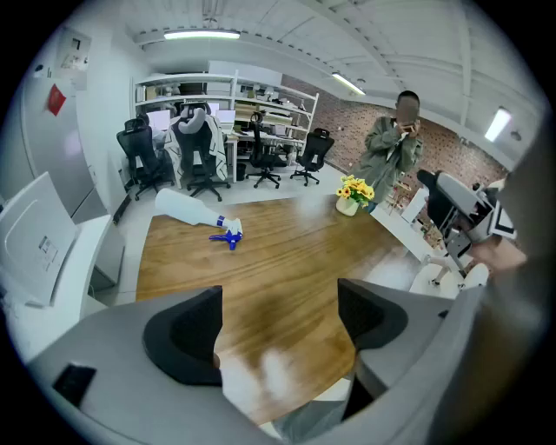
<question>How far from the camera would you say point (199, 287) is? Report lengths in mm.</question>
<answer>256mm</answer>
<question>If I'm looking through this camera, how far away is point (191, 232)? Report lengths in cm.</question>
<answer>36.2cm</answer>
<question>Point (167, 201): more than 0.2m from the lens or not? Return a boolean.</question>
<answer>true</answer>
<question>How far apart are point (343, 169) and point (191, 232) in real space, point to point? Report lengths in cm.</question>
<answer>489.7cm</answer>
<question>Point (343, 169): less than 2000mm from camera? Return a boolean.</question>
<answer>false</answer>
